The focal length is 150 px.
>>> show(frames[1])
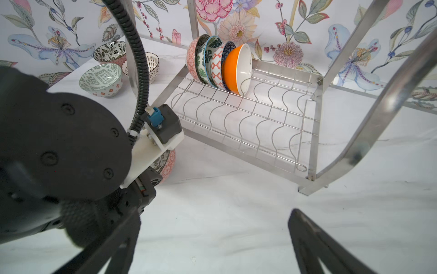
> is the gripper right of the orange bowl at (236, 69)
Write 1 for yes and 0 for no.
0
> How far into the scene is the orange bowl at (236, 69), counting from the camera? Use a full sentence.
The camera sees the orange bowl at (236, 69) at a depth of 34.4 cm.
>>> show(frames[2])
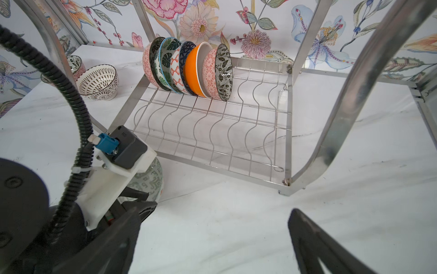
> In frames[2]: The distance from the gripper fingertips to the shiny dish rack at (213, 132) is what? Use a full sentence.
From the fingertips, the distance to the shiny dish rack at (213, 132) comes to 28.4 cm.
